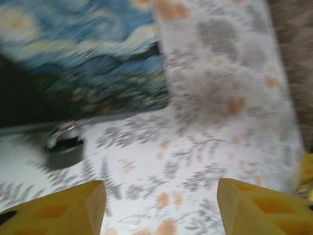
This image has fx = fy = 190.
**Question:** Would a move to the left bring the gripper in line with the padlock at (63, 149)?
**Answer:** Yep

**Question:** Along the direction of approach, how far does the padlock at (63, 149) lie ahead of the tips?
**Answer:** Approx. 59 millimeters

